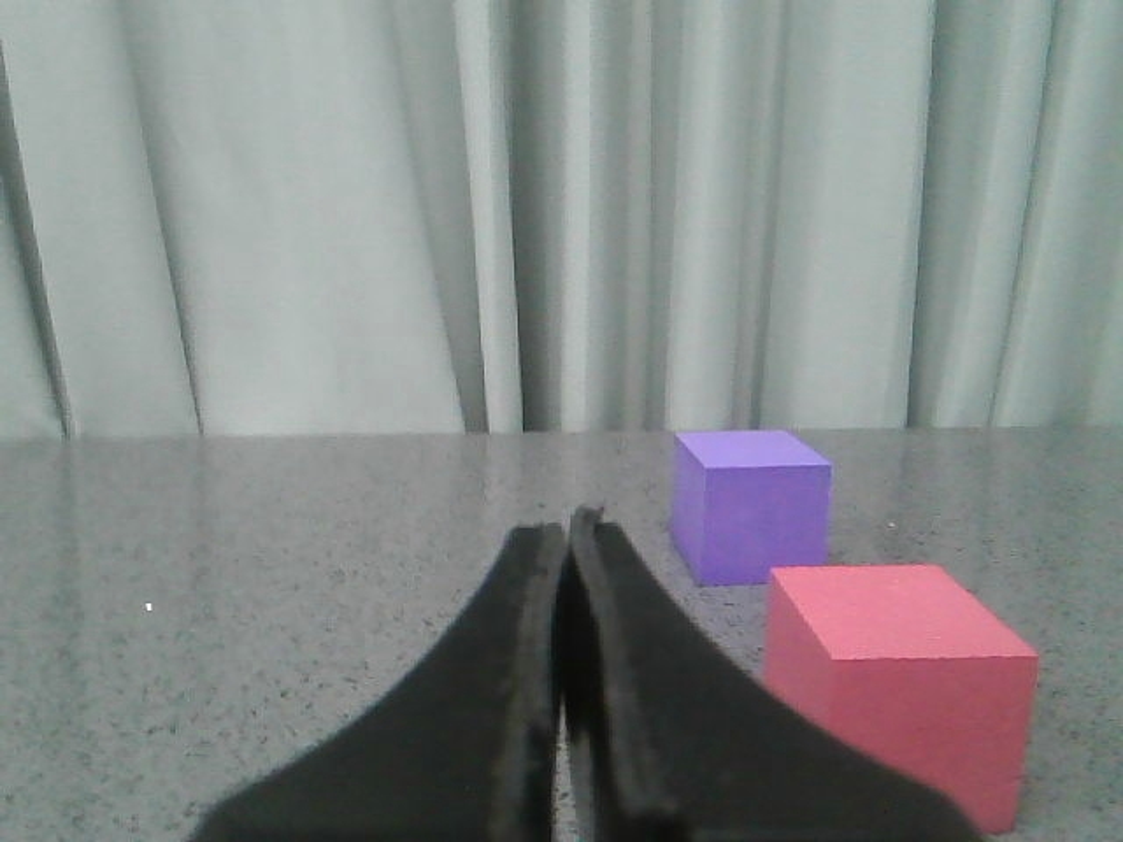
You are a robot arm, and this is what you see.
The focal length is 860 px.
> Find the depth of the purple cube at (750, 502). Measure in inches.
About 15.8 inches.
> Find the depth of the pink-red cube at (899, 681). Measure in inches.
About 9.5 inches.
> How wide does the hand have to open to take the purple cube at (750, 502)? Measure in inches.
The purple cube at (750, 502): about 3.2 inches.
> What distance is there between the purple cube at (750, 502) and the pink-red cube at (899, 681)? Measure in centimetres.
Just about 16.4 centimetres.
